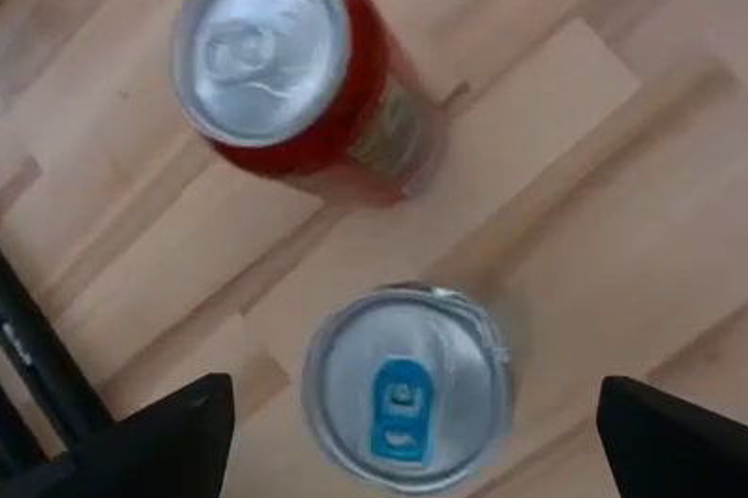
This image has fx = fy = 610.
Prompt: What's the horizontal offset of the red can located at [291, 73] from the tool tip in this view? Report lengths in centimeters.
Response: left 3.0

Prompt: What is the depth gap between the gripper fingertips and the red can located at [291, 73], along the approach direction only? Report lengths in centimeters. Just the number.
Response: 7.4

